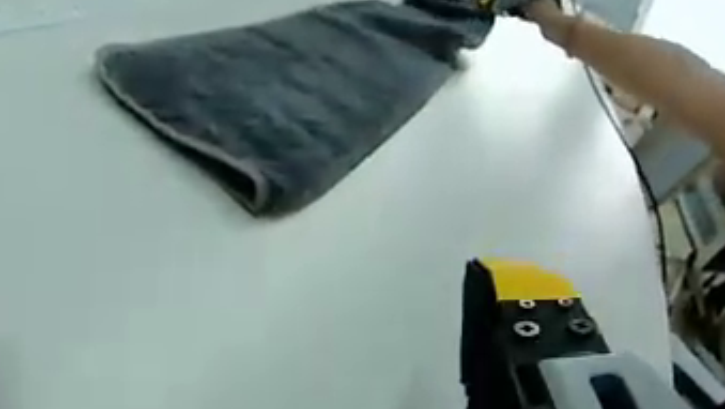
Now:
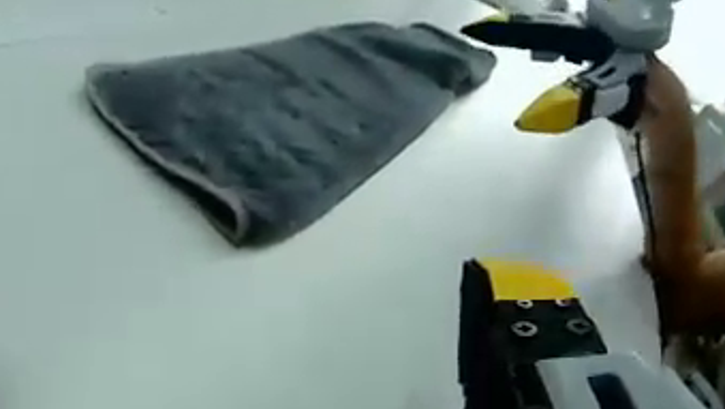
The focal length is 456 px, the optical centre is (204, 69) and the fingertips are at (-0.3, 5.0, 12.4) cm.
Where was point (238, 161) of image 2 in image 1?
[251, 134]
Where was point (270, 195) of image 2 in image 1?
[284, 166]
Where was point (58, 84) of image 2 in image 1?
[66, 67]
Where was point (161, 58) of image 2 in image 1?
[168, 38]
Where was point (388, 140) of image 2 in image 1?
[390, 111]
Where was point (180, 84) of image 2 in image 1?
[188, 62]
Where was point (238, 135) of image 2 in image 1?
[249, 110]
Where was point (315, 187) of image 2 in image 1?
[326, 156]
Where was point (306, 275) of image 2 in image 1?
[317, 248]
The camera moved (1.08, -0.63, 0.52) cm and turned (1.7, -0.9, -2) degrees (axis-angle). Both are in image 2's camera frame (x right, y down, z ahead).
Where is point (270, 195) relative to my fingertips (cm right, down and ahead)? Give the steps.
Match in image 1: (284, 166)
Lens distortion: small
Corrected for the turn = (284, 166) rotated by (-1.7, 0.9, 2) degrees = (288, 183)
Shift in x = 288 - 270 = 18 px
Pixels from centre = 288 - 204 = 84 px
Depth = (focal length · move right - pixels from centre · move ahead) / shift = (456 · 1.08 - 84 · 0.52) / 18 = (492.48 - 43.68) / 18 = 448.8 / 18 = 24.9 cm
Right of the camera ≈ 3.7 cm
Down from the camera ≈ 7.1 cm
Offset = (right, down, depth) - fingertips = (3.7, 7.1, 24.9) - (-0.3, 5.0, 12.4) = (4.0, 2.1, 12.5) cm
Between the fingers? no
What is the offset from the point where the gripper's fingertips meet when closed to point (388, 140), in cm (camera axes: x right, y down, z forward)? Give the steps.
Match in image 1: (390, 111)
Lens distortion: small
Corrected for the turn = (390, 111) rotated by (-1.7, 0.9, 2) degrees = (397, 132)
Shift in x = 397 - 388 = 9 px, too small to triangulate
Depth by eye ≈ 34.6 cm
Right of the camera ≈ 14.9 cm
Down from the camera ≈ 5.8 cm
Offset = (right, down, depth) - fingertips = (14.9, 5.8, 34.6) - (-0.3, 5.0, 12.4) = (15.2, 0.8, 22.2) cm
Between the fingers? no
